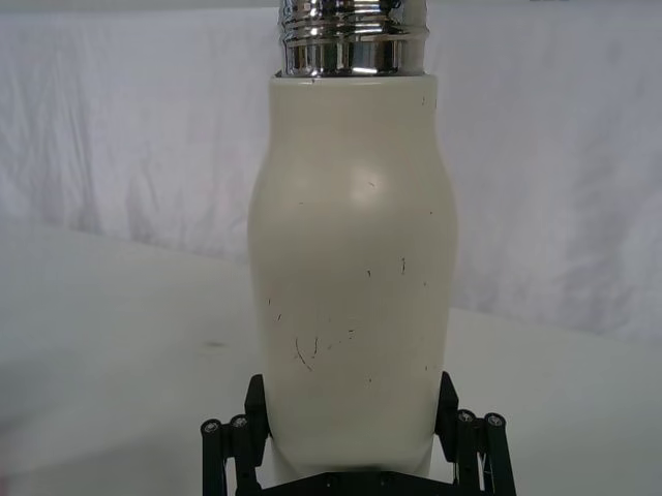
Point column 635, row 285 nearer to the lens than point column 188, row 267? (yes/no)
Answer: yes
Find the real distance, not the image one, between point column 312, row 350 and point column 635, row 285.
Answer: 0.46 m
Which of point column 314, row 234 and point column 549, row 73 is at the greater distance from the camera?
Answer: point column 549, row 73
